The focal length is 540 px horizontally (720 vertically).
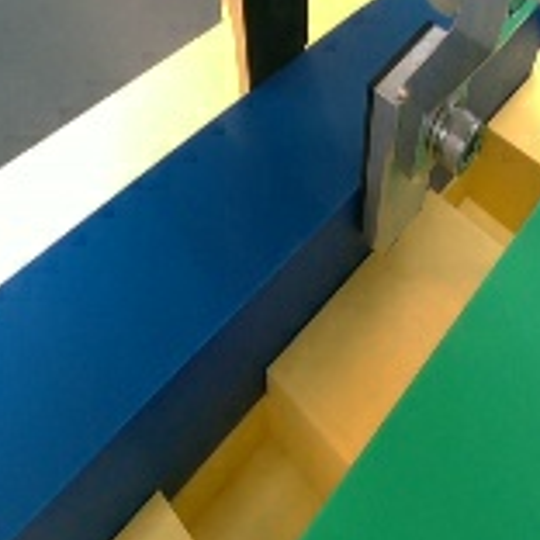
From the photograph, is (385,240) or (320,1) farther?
(320,1)

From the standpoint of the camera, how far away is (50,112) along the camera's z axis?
27.1 cm

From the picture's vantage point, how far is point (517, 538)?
85 mm

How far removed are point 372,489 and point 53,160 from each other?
0.425ft

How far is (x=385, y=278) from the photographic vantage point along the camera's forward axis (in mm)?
147

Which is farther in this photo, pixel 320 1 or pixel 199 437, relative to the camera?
pixel 320 1

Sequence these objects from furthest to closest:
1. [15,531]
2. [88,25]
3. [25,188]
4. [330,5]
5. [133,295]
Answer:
[88,25]
[330,5]
[25,188]
[133,295]
[15,531]

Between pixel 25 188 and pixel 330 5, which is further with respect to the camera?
pixel 330 5

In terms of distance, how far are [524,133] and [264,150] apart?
99 millimetres

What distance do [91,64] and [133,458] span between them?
22.6 cm

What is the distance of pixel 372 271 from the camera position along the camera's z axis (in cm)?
14.8

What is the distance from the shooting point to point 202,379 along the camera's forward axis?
110mm

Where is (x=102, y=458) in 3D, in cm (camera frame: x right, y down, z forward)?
(-2.9, 2.5, 9.6)

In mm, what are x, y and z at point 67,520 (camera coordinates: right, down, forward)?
(-36, 33, 97)

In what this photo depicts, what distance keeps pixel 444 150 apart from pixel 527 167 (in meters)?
0.082

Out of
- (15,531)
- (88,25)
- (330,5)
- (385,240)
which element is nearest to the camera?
(15,531)

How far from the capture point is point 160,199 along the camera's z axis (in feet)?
0.405

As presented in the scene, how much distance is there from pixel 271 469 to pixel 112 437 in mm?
62

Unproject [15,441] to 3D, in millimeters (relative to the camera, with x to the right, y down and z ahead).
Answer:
(-44, 22, 95)

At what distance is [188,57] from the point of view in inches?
7.81

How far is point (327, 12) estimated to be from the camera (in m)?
0.212

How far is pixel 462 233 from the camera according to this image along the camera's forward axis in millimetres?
155

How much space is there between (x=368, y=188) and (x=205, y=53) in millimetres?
102
